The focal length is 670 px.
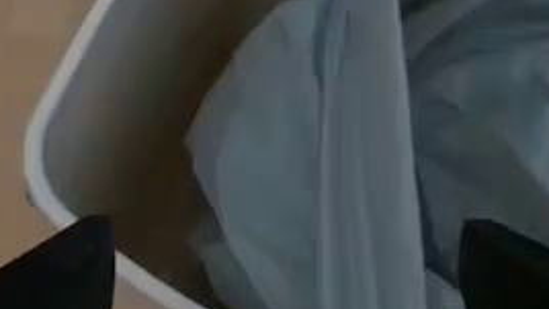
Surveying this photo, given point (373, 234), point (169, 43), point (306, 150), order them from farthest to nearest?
point (169, 43)
point (306, 150)
point (373, 234)

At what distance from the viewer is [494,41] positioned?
25.1 cm

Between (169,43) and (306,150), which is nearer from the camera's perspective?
(306,150)

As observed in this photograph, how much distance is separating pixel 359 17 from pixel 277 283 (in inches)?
3.00

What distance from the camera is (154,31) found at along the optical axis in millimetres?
245

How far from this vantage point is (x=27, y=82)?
1.599 ft

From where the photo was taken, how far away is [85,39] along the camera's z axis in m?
0.196

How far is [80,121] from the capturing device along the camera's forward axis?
20.8cm

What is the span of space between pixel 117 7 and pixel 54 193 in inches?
2.57

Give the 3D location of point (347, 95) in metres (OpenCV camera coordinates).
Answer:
(0.019, -0.016, 0.180)

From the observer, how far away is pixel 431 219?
25.1cm

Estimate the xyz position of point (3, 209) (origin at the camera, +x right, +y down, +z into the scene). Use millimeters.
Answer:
(-191, 39, 452)

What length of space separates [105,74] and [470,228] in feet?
0.485

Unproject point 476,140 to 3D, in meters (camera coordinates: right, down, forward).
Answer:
(0.068, -0.005, 0.233)

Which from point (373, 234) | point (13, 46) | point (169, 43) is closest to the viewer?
point (373, 234)

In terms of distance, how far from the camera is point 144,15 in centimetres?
23.1

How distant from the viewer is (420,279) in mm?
155

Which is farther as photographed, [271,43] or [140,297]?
[271,43]

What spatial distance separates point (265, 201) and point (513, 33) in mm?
122

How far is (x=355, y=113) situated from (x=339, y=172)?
0.054 feet

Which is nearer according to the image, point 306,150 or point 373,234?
point 373,234

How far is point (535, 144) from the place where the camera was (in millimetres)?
217
